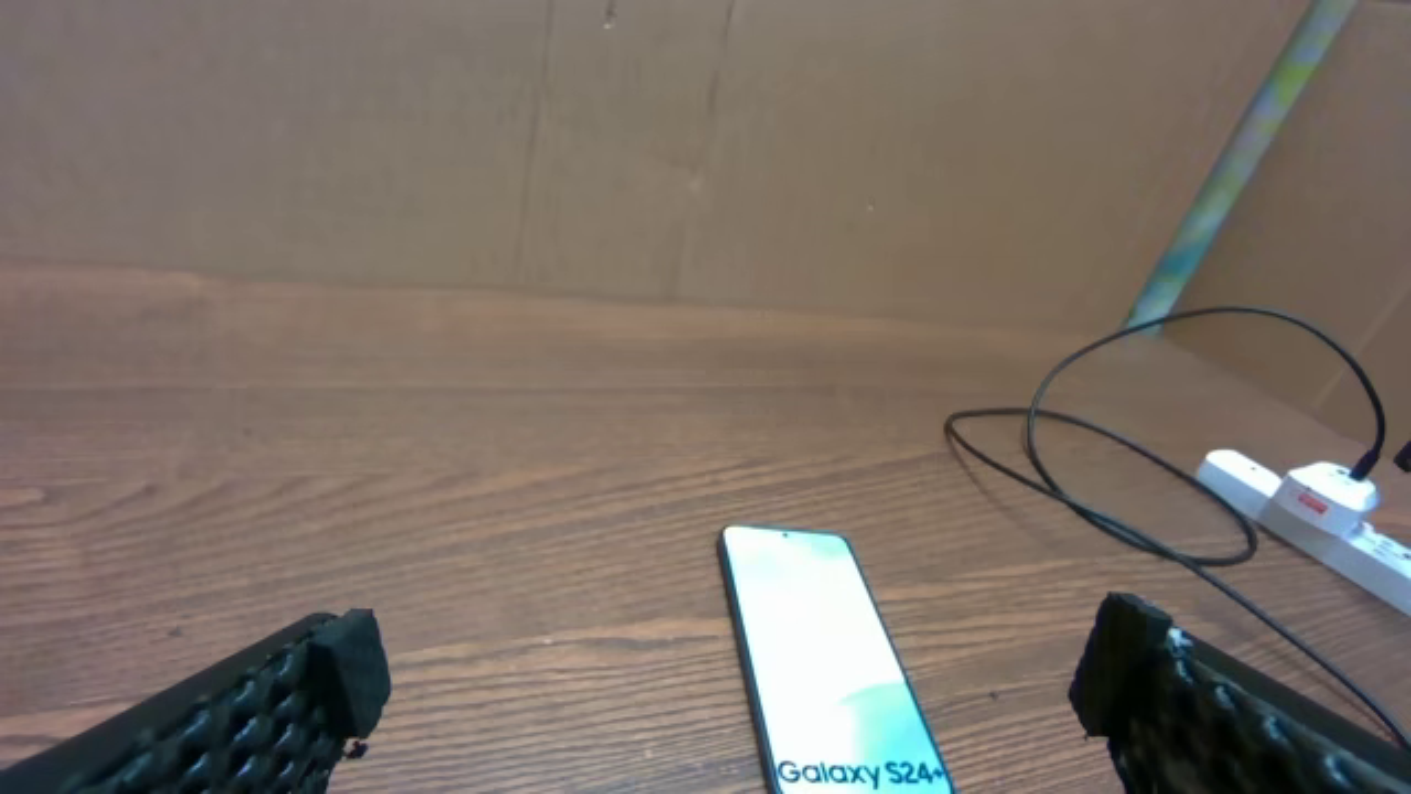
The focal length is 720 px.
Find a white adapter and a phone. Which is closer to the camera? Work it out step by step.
White adapter: pixel (1310, 506), depth ≈ 53.2 cm
Phone: pixel (841, 720), depth ≈ 29.9 cm
Compare the depths: 29.9 < 53.2
Closer to the camera: phone
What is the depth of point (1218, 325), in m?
0.95
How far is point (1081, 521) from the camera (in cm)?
50.5
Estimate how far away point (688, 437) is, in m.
0.48
